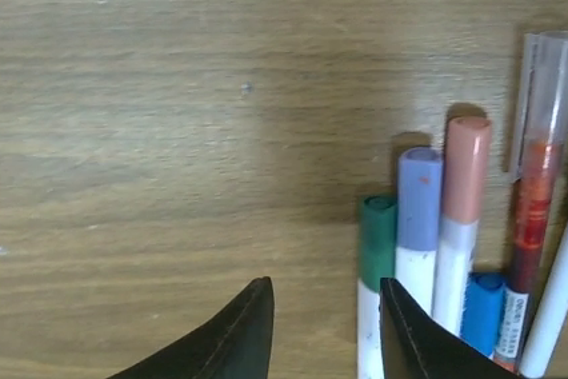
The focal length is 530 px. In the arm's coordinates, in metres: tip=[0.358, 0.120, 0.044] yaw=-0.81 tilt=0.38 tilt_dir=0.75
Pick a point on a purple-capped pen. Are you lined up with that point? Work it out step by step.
Purple-capped pen: at (420, 164)
Going straight down, the gripper lands at: (327, 238)
Offset right in the image ≈ 0.028 m
Offset up in the image ≈ 0.031 m
Image right, in the arm's axes = (cos(yaw), sin(yaw)) = (cos(-0.81), sin(-0.81)) = (0.689, -0.724)
Image up, in the arm's axes = (-sin(yaw), cos(yaw)) = (0.724, 0.689)
Move = offset right × image right + offset up × image up = 0.028 × (0.689, -0.724) + 0.031 × (0.724, 0.689) = (0.042, 0.001) m
Target = tip + move = (0.358, 0.120) + (0.042, 0.001) = (0.400, 0.121) m
Distance to move = √(0.042² + 0.001²) = 0.042 m
Lined up (within 0.02 m)? 0.042 ≥ 0.02, so no
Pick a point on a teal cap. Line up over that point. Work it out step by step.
Teal cap: at (376, 262)
Going straight down, the gripper lands at: (327, 238)
Offset right in the image ≈ 0.016 m
Offset up in the image ≈ -0.004 m
Image right, in the arm's axes = (cos(yaw), sin(yaw)) = (cos(-0.81), sin(-0.81)) = (0.689, -0.724)
Image up, in the arm's axes = (-sin(yaw), cos(yaw)) = (0.724, 0.689)
Move = offset right × image right + offset up × image up = 0.016 × (0.689, -0.724) + (-0.004) × (0.724, 0.689) = (0.008, -0.014) m
Target = tip + move = (0.358, 0.120) + (0.008, -0.014) = (0.366, 0.106) m
Distance to move = √(0.008² + (-0.014)²) = 0.016 m
Lined up before moving (within 0.02 m)? 0.016 < 0.02, so yes
